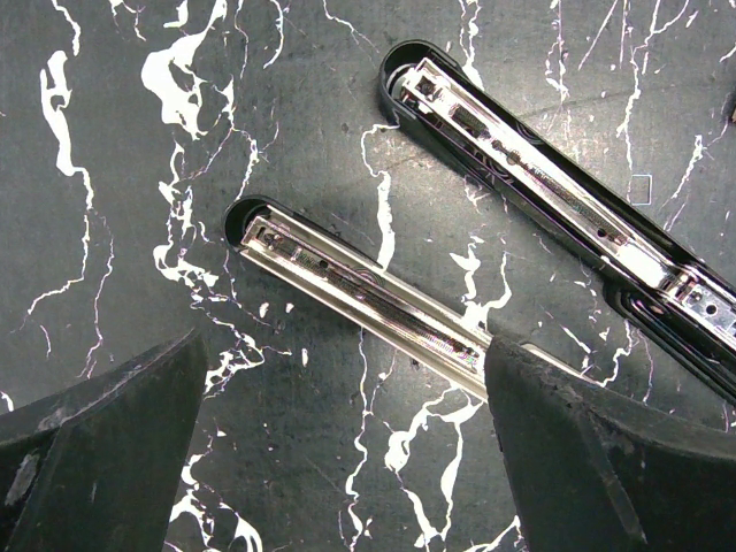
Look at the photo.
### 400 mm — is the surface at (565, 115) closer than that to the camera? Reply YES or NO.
YES.

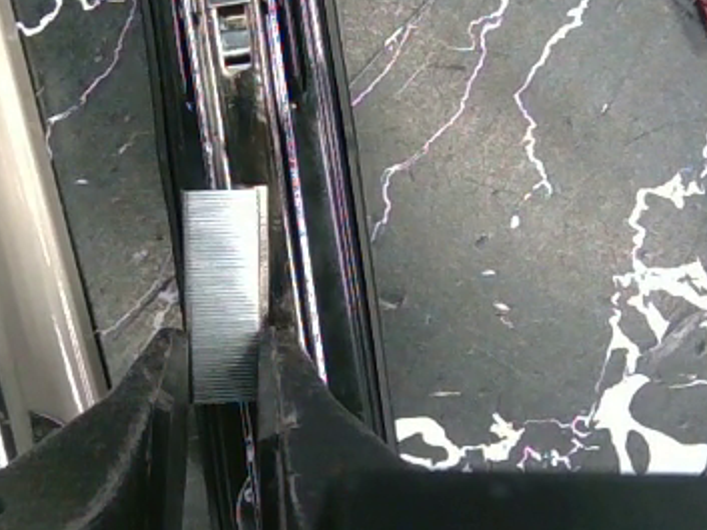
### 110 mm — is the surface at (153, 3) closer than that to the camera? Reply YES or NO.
NO.

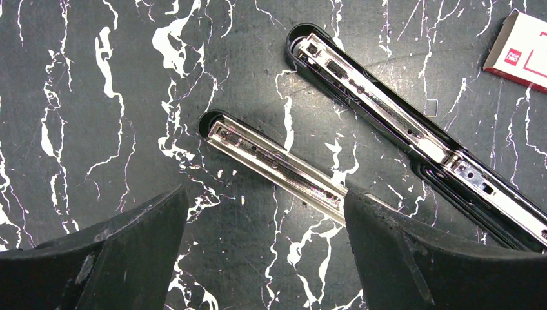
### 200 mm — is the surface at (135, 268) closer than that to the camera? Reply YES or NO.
YES.

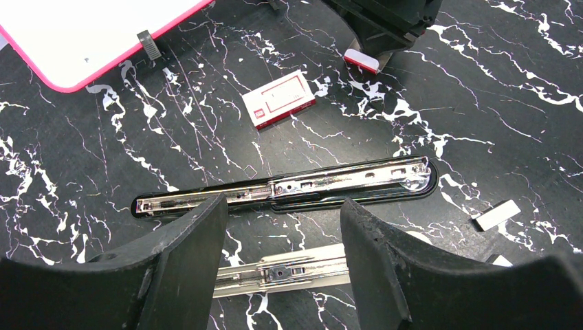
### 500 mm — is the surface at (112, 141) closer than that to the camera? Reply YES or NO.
YES.

